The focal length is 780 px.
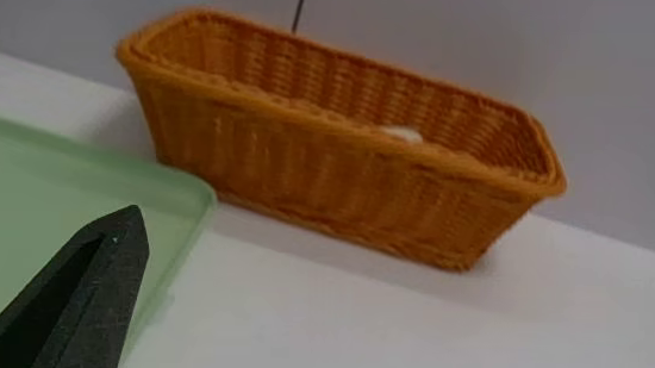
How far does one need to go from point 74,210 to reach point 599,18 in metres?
0.417

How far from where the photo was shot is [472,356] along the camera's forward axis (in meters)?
0.420

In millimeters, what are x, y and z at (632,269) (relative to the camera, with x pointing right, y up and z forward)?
(245, -68, 601)

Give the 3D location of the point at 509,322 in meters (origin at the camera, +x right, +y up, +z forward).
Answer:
(0.112, -0.085, 0.466)

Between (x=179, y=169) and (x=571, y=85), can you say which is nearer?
(x=179, y=169)

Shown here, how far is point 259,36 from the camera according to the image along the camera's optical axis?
0.628 meters

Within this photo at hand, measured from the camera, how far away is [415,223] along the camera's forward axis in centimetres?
49.7

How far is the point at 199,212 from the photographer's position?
48.4 cm

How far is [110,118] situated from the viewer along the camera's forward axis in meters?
0.597

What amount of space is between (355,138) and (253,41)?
20.9cm

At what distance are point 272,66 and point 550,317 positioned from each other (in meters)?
0.297

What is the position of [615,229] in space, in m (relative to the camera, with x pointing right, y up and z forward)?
(0.255, -0.040, 0.670)

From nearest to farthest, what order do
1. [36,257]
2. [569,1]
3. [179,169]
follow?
1. [36,257]
2. [179,169]
3. [569,1]

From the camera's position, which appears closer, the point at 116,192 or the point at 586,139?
the point at 116,192

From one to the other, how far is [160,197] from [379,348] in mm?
177

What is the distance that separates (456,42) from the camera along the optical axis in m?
0.628

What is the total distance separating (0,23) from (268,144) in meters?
0.313

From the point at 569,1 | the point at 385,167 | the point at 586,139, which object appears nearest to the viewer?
the point at 385,167

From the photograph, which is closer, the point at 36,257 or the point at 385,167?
the point at 36,257

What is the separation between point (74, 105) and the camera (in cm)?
60.1

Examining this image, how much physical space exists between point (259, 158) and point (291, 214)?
0.045 m

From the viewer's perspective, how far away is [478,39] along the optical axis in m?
0.625

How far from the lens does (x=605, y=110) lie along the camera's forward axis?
0.634 m
